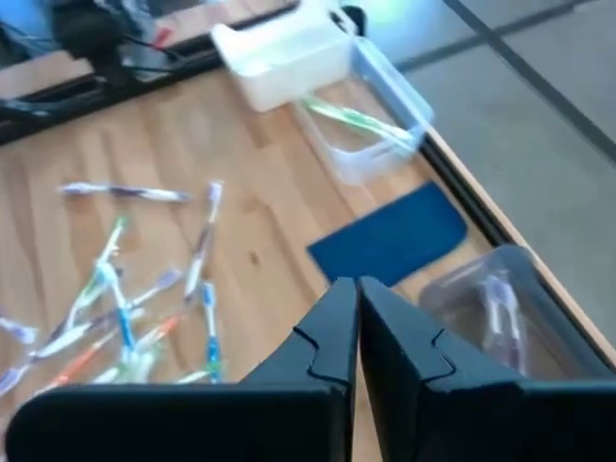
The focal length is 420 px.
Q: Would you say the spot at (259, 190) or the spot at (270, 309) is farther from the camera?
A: The spot at (259, 190)
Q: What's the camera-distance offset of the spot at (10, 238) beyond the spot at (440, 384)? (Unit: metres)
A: 0.525 m
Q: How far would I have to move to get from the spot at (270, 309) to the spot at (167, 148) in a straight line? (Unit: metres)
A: 0.308 m
